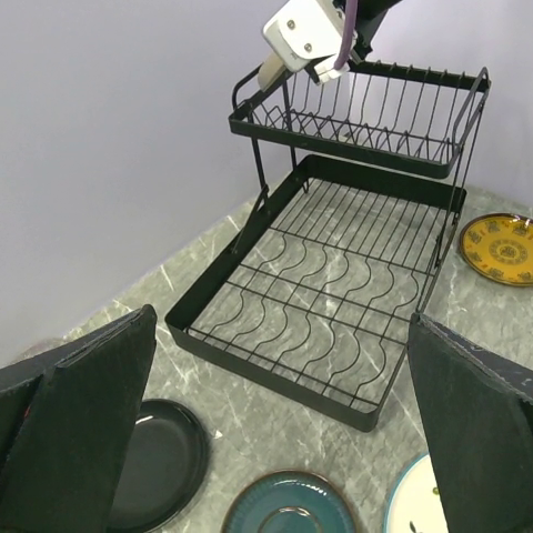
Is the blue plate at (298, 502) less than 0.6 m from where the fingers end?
Yep.

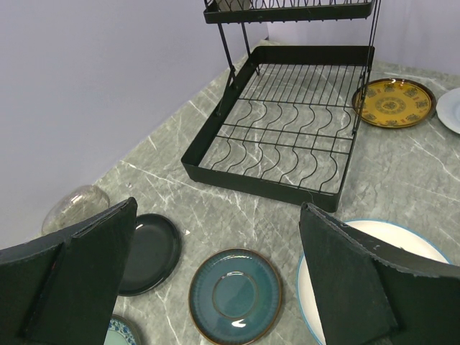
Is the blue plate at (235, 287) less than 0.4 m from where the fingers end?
Yep.

